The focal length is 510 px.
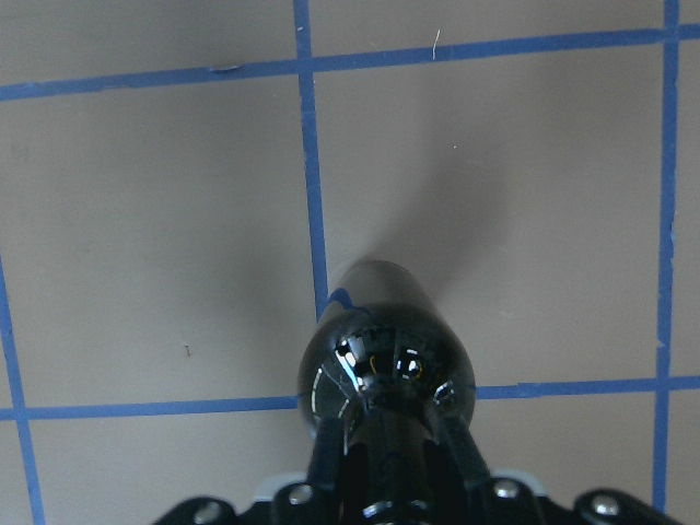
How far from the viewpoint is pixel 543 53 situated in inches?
13.14

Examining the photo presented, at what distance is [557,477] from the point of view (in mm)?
376

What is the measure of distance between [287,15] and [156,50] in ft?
0.305

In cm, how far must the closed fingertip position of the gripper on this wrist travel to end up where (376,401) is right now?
1.7

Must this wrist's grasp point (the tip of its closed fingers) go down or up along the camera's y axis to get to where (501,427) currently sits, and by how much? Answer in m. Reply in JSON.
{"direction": "down", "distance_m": 0.064}

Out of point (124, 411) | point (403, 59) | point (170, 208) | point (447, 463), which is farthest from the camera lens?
point (124, 411)

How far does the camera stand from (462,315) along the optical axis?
0.362m

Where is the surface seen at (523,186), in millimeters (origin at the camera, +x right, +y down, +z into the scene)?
(114, -50, 347)

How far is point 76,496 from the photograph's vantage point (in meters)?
0.399

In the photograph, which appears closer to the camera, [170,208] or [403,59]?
[403,59]

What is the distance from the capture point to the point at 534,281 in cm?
35.6

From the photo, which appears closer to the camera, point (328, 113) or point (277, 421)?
point (328, 113)

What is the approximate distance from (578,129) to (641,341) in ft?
0.513

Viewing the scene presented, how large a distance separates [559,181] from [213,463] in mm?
328

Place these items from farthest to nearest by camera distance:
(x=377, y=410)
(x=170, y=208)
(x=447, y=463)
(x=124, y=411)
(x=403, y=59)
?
(x=124, y=411)
(x=170, y=208)
(x=403, y=59)
(x=377, y=410)
(x=447, y=463)

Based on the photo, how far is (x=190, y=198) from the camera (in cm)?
36.0

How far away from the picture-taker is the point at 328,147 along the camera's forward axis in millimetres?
350

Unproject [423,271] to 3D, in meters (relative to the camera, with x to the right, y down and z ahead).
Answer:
(0.048, 0.009, 0.359)

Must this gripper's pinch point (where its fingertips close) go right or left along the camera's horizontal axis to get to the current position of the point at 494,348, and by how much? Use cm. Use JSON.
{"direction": "right", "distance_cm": 8.9}

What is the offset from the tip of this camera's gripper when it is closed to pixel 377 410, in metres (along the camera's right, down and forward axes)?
(-0.004, -0.011, 0.004)

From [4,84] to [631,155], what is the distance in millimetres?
438

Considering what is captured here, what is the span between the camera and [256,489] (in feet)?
1.280

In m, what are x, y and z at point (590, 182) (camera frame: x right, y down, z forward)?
(0.159, -0.053, 0.344)

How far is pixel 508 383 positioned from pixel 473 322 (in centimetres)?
5.3

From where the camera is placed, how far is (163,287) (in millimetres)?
371

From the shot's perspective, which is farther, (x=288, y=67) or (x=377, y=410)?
(x=288, y=67)

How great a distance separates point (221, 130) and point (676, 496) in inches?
16.77
